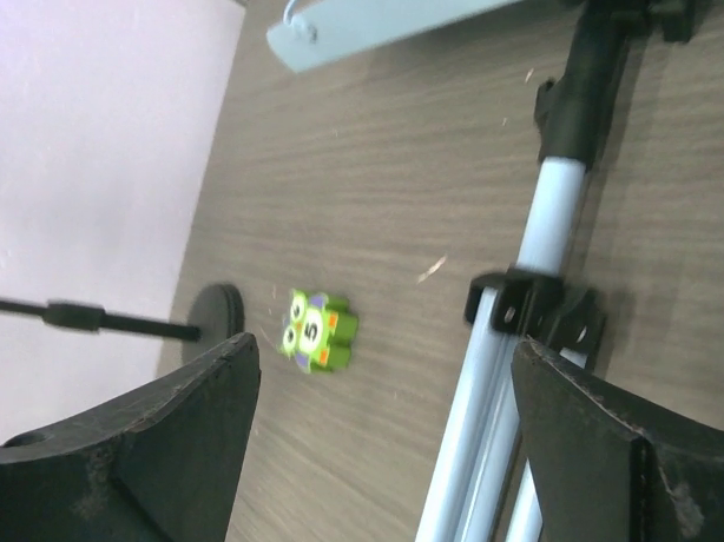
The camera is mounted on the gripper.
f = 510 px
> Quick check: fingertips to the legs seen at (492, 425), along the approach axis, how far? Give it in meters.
Roughly 0.020 m
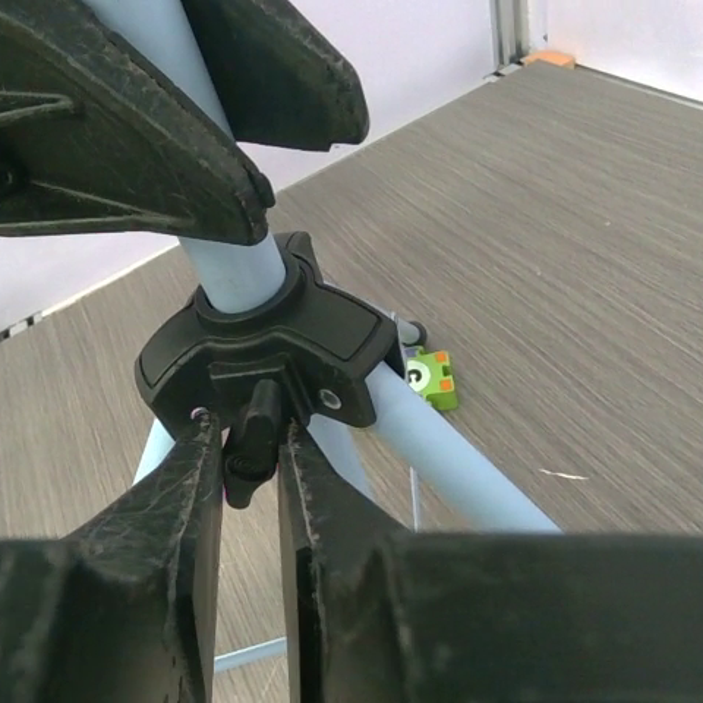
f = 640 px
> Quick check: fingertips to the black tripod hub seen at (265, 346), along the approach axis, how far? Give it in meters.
Roughly 0.006 m
